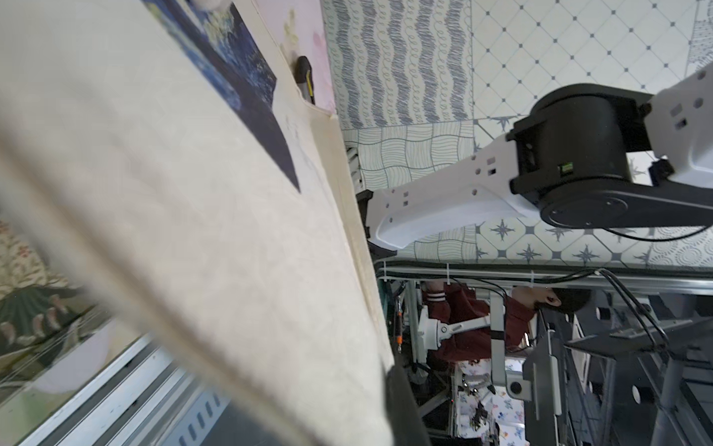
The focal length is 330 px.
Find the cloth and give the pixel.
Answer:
(160, 167)

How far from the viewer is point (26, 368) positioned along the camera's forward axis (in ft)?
0.707

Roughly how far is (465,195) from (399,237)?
10.2 centimetres

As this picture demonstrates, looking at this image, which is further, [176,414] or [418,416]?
[176,414]

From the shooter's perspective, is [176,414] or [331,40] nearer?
[176,414]

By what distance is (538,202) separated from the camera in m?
0.248

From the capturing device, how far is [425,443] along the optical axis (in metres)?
0.071

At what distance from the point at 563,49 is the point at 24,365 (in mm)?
748

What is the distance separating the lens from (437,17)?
598 mm

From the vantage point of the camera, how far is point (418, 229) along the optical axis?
34.7cm

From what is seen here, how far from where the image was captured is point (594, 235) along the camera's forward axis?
67.2 cm

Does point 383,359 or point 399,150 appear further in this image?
point 399,150

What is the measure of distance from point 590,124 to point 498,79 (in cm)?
43.4

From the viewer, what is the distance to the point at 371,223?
37.3 cm

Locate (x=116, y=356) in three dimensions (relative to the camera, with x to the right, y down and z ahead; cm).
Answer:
(-17.8, 9.2, 26.7)

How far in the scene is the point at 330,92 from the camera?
62.1cm

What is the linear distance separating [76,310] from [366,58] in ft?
2.002

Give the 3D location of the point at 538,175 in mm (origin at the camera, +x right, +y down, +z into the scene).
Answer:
(135, -33, 241)
